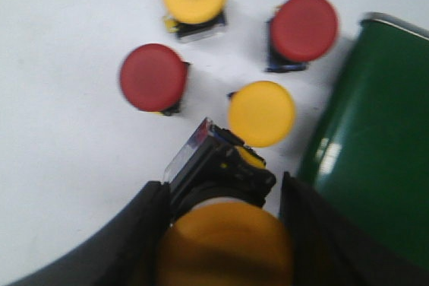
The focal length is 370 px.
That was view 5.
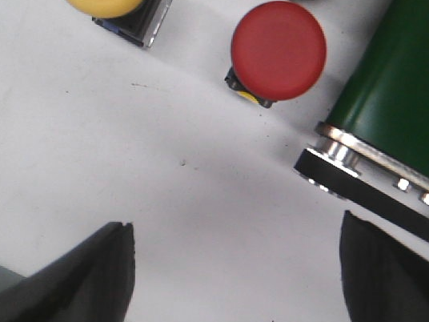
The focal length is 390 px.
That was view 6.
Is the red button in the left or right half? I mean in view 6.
right
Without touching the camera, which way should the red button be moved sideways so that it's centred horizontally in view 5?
left
